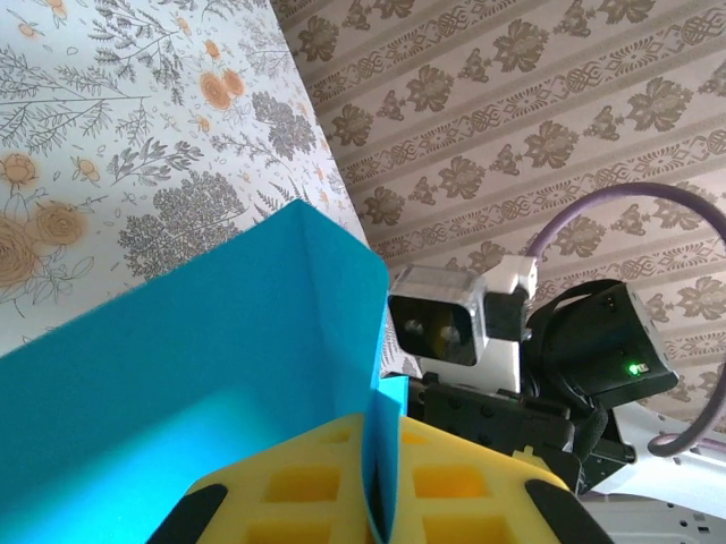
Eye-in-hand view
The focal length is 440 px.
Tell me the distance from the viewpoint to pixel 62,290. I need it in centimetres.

About 27.8 centimetres.

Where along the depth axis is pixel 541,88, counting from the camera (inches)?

About 23.9 inches.

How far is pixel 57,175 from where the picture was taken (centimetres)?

About 29.4 centimetres.

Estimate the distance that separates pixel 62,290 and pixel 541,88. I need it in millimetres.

About 608 millimetres.

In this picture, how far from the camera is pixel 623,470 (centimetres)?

About 30.5 centimetres.

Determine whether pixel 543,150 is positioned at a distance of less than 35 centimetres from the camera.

No.

